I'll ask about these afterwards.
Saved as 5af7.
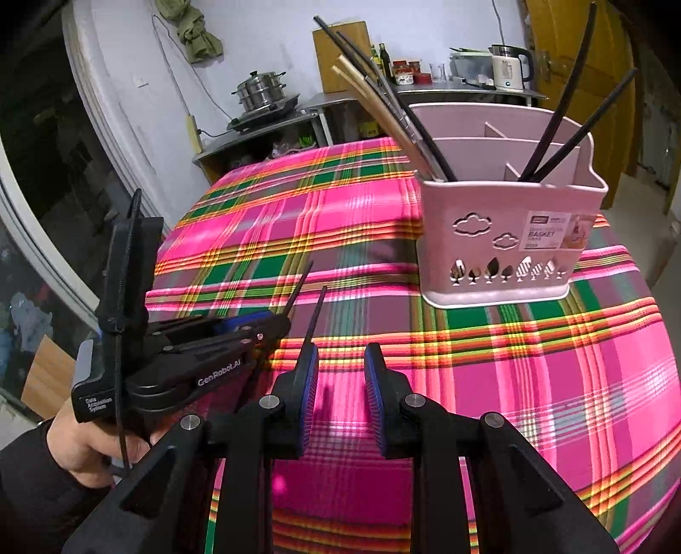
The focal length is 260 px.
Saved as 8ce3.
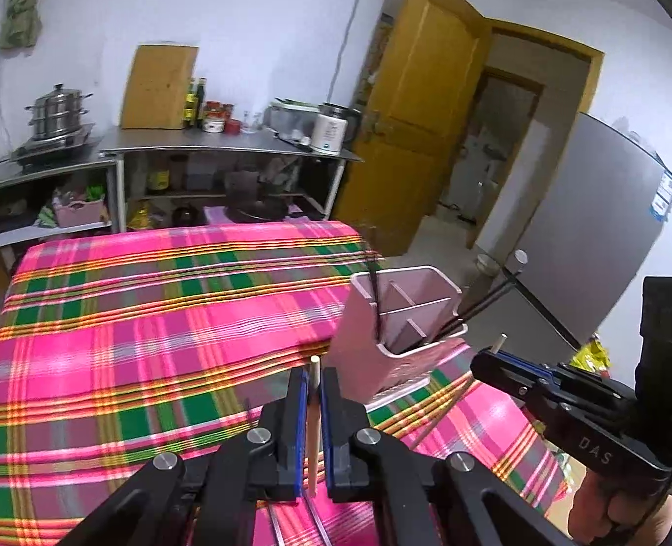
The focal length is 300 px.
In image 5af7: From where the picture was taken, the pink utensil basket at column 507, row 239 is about 147 millimetres away.
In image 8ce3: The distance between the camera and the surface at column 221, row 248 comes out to 534 millimetres.
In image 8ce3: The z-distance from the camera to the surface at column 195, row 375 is 311 millimetres.
